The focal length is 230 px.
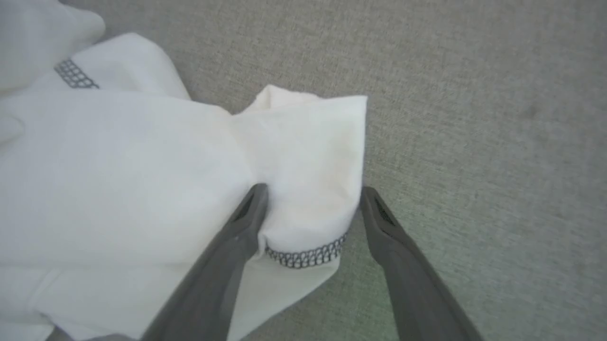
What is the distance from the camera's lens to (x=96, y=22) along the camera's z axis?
4.49 inches

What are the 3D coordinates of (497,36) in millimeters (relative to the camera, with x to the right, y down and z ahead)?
(85, -59, 98)

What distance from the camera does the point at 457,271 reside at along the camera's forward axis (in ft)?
0.300

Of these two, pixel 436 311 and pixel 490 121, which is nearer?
pixel 436 311

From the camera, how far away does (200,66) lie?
4.14 inches

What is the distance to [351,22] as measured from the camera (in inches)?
4.08

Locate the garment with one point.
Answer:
(304,156)

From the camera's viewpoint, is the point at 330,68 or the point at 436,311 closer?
the point at 436,311

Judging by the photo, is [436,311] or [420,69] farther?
[420,69]

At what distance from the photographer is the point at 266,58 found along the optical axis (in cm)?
10.3

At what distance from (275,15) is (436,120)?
3.36 inches

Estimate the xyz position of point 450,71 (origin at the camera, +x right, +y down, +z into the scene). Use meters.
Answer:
(0.062, -0.042, 0.097)

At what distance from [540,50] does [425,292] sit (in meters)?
0.116

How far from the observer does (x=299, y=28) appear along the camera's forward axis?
0.344 feet

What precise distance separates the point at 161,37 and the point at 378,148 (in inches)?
4.53

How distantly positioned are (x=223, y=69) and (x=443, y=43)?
97 mm

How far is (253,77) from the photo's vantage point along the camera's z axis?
10.2cm

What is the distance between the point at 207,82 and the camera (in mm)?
104
